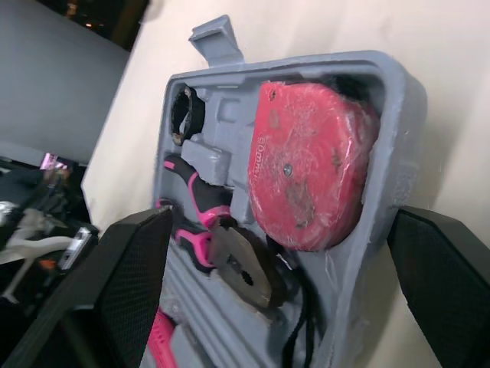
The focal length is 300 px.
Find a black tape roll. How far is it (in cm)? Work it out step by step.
Position in the image: (187, 107)
Opposite edges: (188, 87), (188, 138)
Apparent size = 138 - 87 = 51 px
Real size ≈ 3.3 cm
Depth = focal length · real size / apparent size = 300 · 3.3 / 51 = 19.4 cm
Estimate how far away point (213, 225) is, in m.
0.158
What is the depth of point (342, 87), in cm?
9.8
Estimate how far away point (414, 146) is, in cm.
8.4
